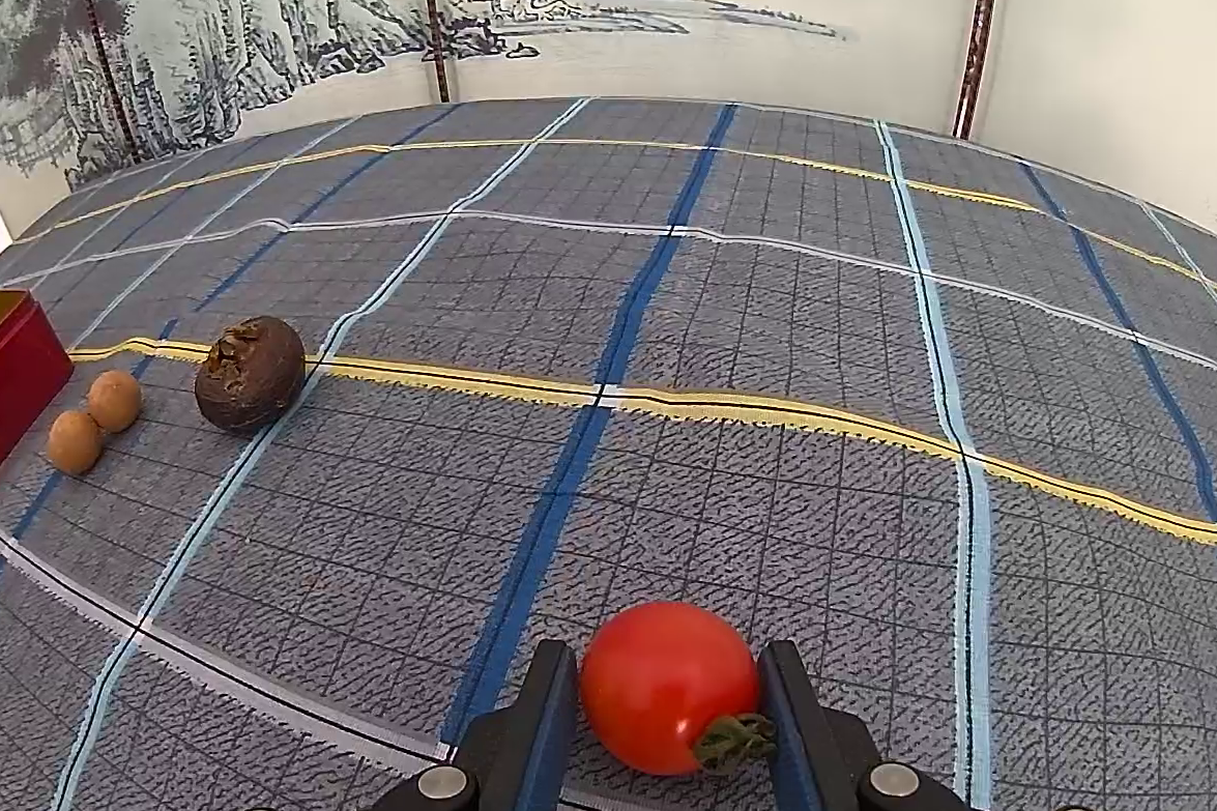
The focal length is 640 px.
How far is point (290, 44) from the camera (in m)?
0.461
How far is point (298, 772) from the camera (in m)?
0.111
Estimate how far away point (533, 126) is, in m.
0.352
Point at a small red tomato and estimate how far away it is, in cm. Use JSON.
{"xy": [670, 686], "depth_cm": 10.0}
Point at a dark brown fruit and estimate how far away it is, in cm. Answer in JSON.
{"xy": [251, 373], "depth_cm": 16.5}
